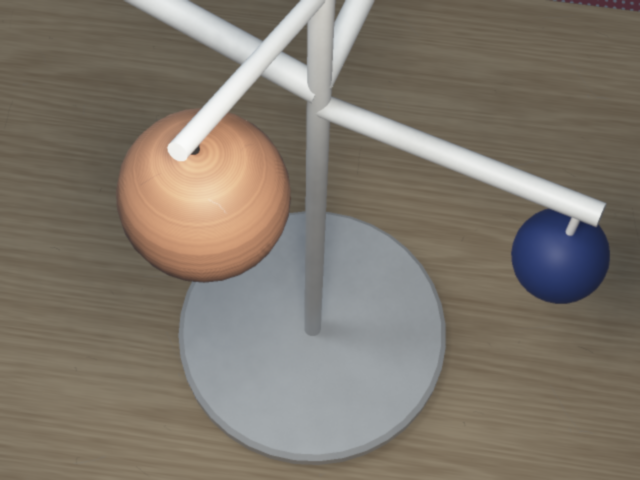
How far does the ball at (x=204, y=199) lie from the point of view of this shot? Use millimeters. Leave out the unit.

371

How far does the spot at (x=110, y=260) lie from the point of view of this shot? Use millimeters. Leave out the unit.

749

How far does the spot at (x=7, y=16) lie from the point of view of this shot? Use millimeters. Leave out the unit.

826

